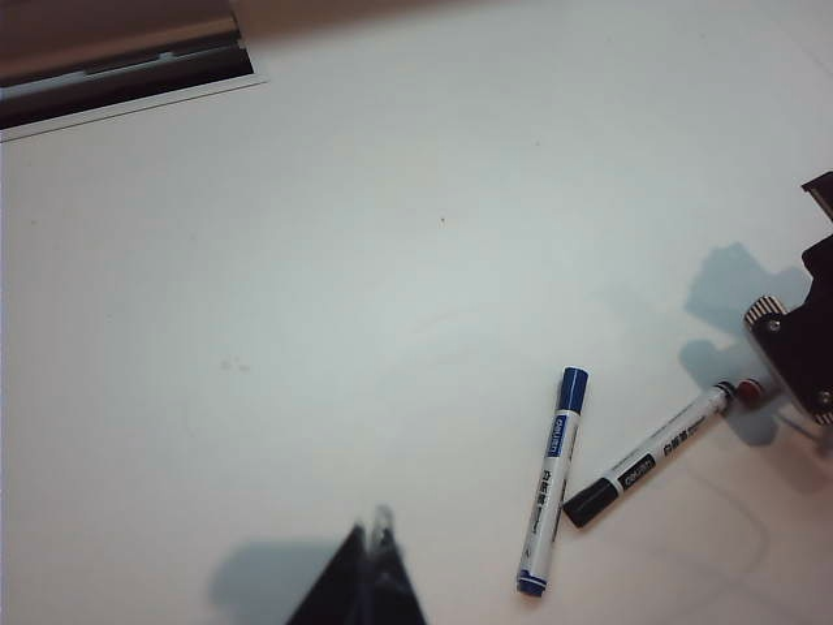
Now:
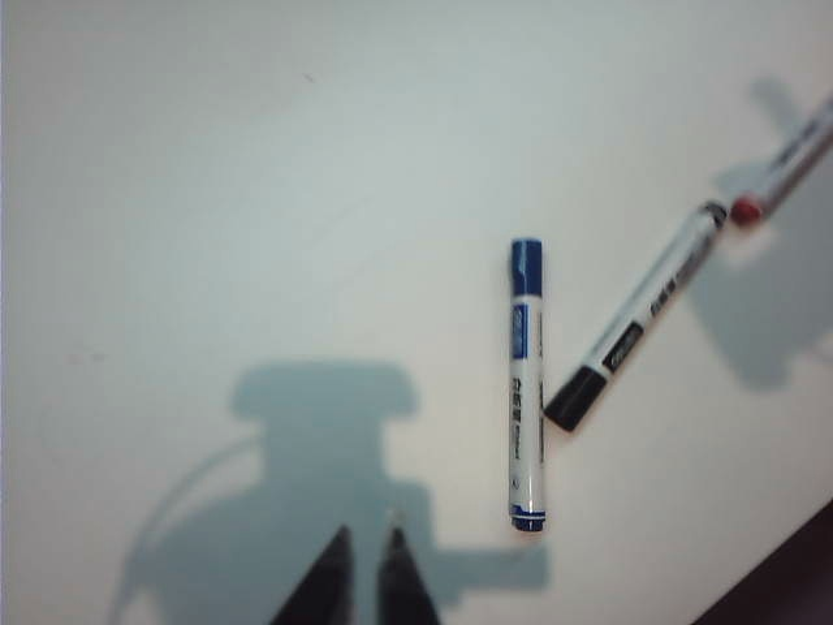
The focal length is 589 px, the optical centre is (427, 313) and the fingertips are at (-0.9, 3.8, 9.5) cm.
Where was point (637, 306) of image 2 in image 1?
[654, 444]
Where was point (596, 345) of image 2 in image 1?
[617, 464]
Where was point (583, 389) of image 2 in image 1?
[599, 496]
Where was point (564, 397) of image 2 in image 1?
[582, 497]
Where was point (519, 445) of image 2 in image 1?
[538, 523]
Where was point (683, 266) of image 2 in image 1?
[696, 423]
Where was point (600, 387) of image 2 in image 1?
[612, 498]
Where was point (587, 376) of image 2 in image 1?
[604, 486]
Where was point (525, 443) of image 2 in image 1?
[542, 522]
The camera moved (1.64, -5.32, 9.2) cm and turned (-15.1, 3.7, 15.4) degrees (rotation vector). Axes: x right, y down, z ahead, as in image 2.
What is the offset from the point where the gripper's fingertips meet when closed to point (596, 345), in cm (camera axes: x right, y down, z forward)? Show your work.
Same point in image 1: (617, 464)
Lens distortion: small
With the camera's turn undone = (617, 464) rotated by (15.1, -3.7, -15.4) degrees = (584, 258)
Parallax in y = 258 − 345 = -87 px
Pixels from centre = 258 − 313 = -55 px
Depth = (focal length × move down − pixels from centre × move ahead) / parallax = (589 × (-5.32) − (-55) × 9.2) / (-87) = (-3133.48 − (-506)) / (-87) = -2627.48 / (-87) = 30.2 cm
Right of the camera = (x − centre x) × depth / focal length = (596 − 427) × 30.2 / 589 = 8.7 cm
Down from the camera = (y − centre y) × depth / focal length = (345 − 313) × 30.2 / 589 = 1.6 cm
From the fingertips = (right, down, depth) − fingertips = (8.7, 1.6, 30.2) − (-0.9, 3.8, 9.5) = (9.6, -2.2, 20.7) cm
Would closing now pinch that exact spot? no
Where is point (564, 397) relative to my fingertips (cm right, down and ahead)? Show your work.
Same point in image 1: (582, 497)
Lens distortion: small
With the camera's turn undone = (582, 497) rotated by (15.1, -3.7, -15.4) degrees = (558, 297)
Parallax in y = 297 − 397 = -100 px
Pixels from centre = 297 − 313 = -16 px
Depth = (focal length × move down − pixels from centre × move ahead) / parallax = (589 × (-5.32) − (-16) × 9.2) / (-100) = (-3133.48 − (-147.2)) / (-100) = -2986.28 / (-100) = 29.9 cm
Right of the camera = (x − centre x) × depth / focal length = (564 − 427) × 29.9 / 589 = 7.0 cm
Down from the camera = (y − centre y) × depth / focal length = (397 − 313) × 29.9 / 589 = 4.3 cm
From the fingertips = (right, down, depth) − fingertips = (7.0, 4.3, 29.9) − (-0.9, 3.8, 9.5) = (7.9, 0.5, 20.4) cm
Would closing now pinch that exact spot? no
